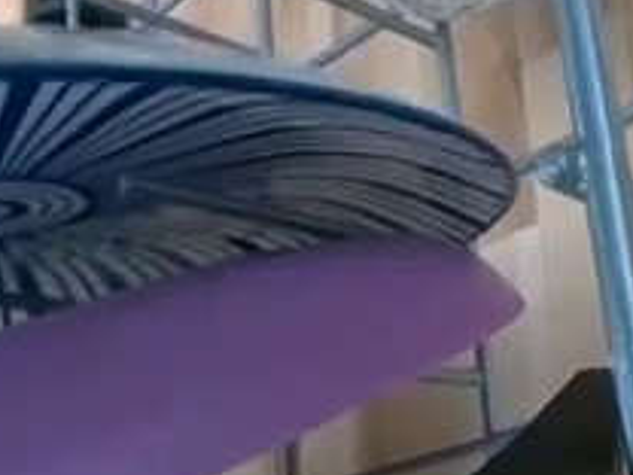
The distance between the lens and pixel column 531, row 211 is 279 mm.
Comparing pixel column 552, row 458 and pixel column 485, row 409, the smaller distance from the camera belongs to pixel column 552, row 458.
Straight-line distance, pixel column 485, row 409 to pixel column 552, row 458: 200 mm.
From where the picture was taken, pixel column 433, row 409 is about 289 mm away.
Seen from the camera, pixel column 558, row 74 lies at a depth of 282 mm.
Measured in 3D, the distance from pixel column 558, row 74 to pixel column 531, row 211 is 41 mm.
